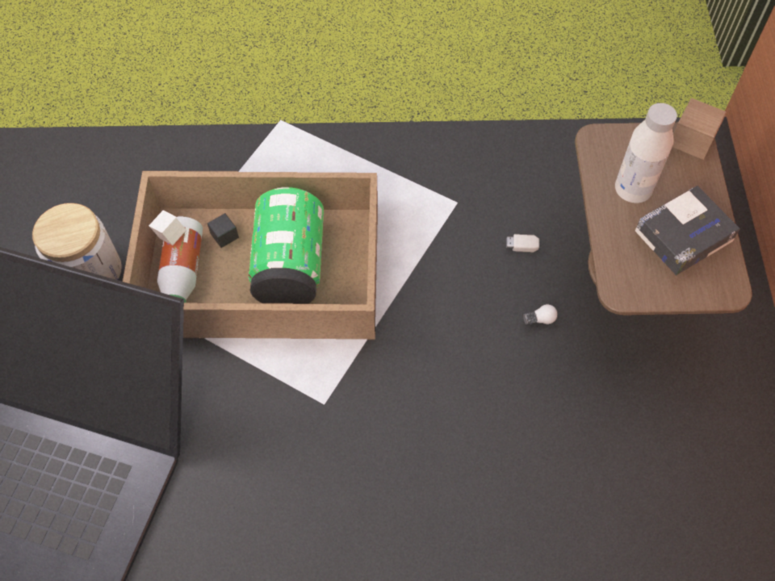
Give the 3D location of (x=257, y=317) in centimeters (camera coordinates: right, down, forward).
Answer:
(-15.5, 3.2, 108.4)

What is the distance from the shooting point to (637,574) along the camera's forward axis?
99.0 cm

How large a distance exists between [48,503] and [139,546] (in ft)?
0.38

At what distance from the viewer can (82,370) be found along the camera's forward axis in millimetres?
1015

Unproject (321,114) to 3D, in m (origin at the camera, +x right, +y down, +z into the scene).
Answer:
(-0.164, -0.438, 2.275)

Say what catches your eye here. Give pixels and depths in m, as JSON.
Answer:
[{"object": "block", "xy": [223, 230], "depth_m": 1.175}, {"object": "box", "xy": [687, 230], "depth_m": 1.020}]

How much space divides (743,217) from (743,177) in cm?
6.3

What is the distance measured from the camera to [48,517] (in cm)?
101.1

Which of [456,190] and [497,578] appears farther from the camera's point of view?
[456,190]

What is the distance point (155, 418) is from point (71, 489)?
0.411 ft

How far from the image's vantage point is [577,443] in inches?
41.86

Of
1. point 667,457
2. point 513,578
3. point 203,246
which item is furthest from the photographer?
point 203,246

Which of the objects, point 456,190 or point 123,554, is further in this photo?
point 456,190

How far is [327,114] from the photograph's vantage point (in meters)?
2.27

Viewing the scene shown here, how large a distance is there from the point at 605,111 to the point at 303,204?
1358mm

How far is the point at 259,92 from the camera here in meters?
2.31

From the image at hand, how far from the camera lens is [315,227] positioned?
44.45 inches

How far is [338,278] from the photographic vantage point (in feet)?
3.84
